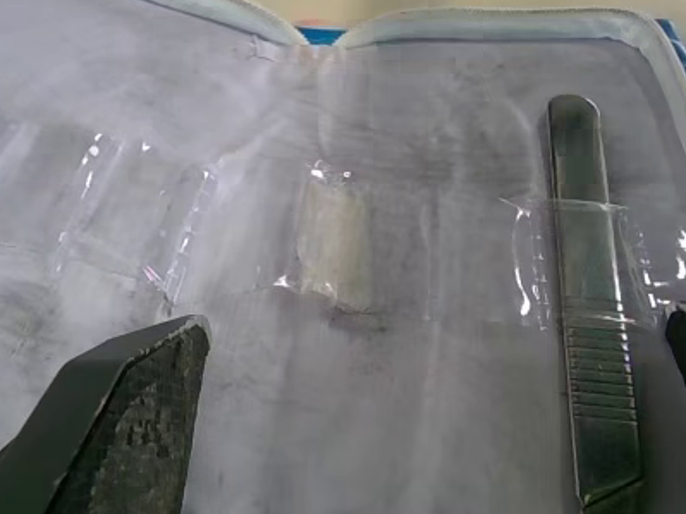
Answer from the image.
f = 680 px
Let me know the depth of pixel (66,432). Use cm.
6.5 cm, roughly.

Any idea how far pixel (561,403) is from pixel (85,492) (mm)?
Looks like 60 mm.

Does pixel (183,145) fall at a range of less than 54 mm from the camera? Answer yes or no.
No.

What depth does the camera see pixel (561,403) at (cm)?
9.1 cm.

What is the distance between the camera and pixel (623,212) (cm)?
Around 11.3 cm.

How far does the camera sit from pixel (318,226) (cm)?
I'd say 11.4 cm.

